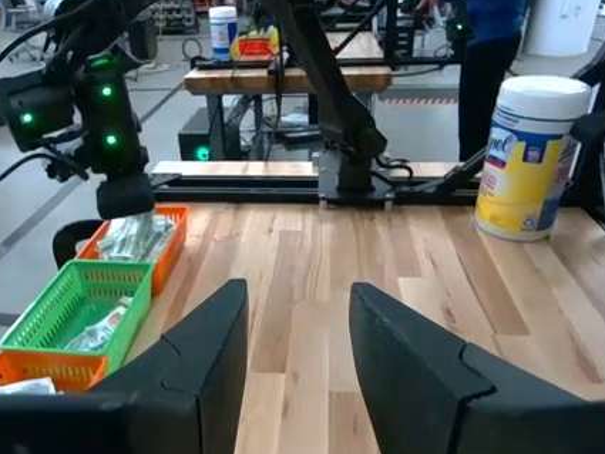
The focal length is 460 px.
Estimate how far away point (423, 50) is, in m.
1.896
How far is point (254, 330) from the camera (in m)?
0.531
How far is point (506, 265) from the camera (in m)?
0.611
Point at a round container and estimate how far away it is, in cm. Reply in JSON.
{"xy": [541, 103], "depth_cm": 56.2}
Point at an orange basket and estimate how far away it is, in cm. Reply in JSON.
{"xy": [174, 211], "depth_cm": 68.1}
